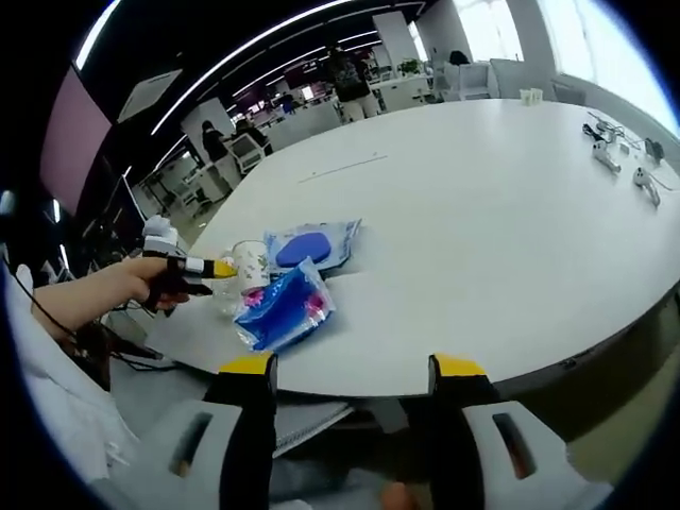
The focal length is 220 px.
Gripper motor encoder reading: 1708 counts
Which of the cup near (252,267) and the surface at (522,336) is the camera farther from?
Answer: cup near (252,267)
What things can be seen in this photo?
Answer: A big white table, blue plastic packs, a white patterned cylinder, a hand holding a gripper, office chairs, people and ceiling lights are in view.
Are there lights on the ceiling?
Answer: Yes, there are long strip lights on the ceiling.
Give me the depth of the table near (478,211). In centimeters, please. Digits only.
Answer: 32.2
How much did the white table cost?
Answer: I can't tell from a photo.
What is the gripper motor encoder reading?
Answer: 1708 counts.
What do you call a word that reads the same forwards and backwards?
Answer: A word that reads the same both ways is called a palindrome.
